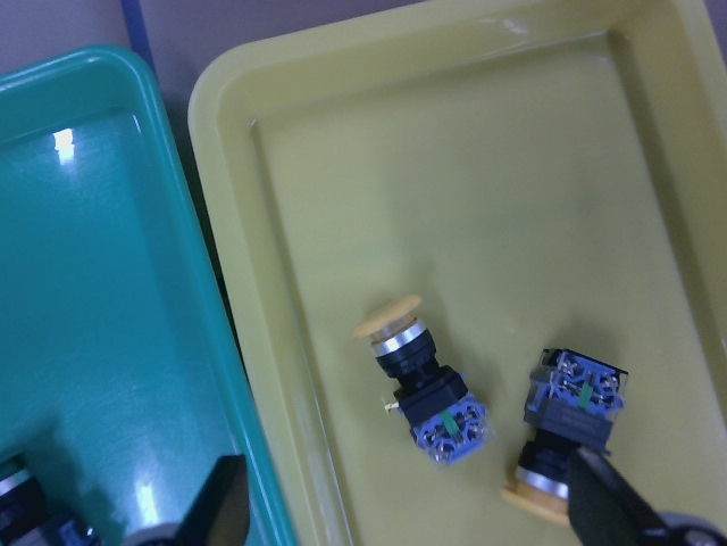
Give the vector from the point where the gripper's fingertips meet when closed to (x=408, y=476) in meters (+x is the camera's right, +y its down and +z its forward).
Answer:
(0.010, 0.045, 0.108)

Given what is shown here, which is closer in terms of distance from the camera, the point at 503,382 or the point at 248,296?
the point at 248,296

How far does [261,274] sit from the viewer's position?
0.836 feet

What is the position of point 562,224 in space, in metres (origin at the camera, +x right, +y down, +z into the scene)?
(0.104, -0.026, 0.279)

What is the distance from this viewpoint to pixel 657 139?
28.2 centimetres

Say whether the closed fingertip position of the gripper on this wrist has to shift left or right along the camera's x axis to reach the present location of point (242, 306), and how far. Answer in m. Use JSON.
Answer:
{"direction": "left", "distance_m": 0.069}

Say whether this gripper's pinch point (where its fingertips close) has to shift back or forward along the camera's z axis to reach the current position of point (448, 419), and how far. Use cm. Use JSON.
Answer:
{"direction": "forward", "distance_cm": 8.1}

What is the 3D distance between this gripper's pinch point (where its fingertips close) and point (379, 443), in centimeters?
11.3

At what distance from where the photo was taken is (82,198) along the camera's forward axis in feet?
0.898

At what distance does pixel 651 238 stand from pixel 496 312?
0.092 meters

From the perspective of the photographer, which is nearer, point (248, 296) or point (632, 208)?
point (248, 296)

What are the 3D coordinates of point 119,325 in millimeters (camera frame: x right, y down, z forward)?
(-125, 27, 269)

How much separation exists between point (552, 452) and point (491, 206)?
124 mm

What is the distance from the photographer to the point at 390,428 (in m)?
0.270

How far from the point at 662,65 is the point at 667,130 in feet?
0.108

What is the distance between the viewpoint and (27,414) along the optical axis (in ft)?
0.871

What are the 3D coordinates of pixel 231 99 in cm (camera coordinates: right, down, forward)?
(-6.6, -8.5, 25.9)

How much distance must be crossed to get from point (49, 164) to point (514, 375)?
0.265 m

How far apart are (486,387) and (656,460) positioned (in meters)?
0.095

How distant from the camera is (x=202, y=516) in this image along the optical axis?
0.113 meters

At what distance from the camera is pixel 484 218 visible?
278mm

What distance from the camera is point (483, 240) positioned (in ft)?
0.910

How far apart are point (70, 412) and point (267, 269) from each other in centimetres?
12.3

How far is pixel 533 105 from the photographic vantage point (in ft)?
0.928

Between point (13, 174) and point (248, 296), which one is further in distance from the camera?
point (13, 174)
